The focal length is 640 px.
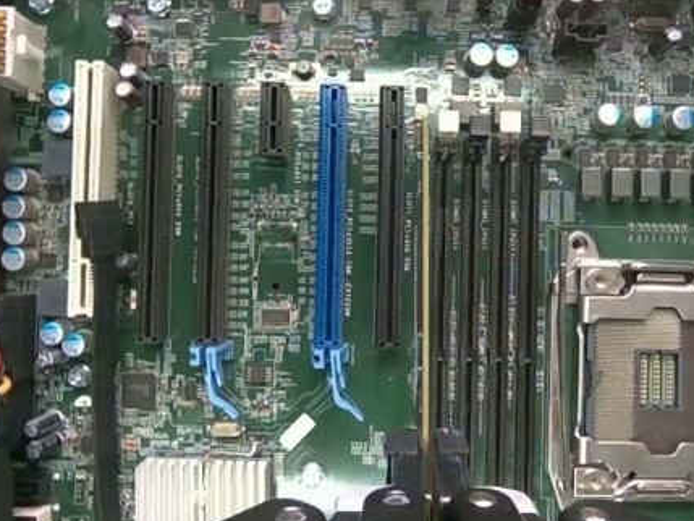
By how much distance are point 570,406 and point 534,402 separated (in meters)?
0.013

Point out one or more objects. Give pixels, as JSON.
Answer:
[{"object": "ram", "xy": [427, 296]}]

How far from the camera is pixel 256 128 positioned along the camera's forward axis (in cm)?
22.7

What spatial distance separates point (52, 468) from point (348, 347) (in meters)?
0.113

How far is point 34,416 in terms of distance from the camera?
0.761 ft

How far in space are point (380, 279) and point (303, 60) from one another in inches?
3.19

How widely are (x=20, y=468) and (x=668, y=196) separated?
0.246 meters

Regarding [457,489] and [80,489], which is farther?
[80,489]

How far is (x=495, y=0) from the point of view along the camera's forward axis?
22.1 cm

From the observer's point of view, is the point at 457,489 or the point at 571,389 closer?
the point at 457,489

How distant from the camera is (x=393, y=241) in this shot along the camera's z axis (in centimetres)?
21.9

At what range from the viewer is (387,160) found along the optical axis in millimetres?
217

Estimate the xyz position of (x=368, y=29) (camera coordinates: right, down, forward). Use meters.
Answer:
(0.008, -0.082, 0.224)

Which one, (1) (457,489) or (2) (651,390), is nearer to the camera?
(1) (457,489)

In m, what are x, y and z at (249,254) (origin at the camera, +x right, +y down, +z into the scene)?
(-0.034, -0.002, 0.227)

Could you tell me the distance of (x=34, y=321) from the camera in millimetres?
230

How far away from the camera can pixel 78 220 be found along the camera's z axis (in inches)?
8.10

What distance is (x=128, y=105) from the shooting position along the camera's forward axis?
227mm
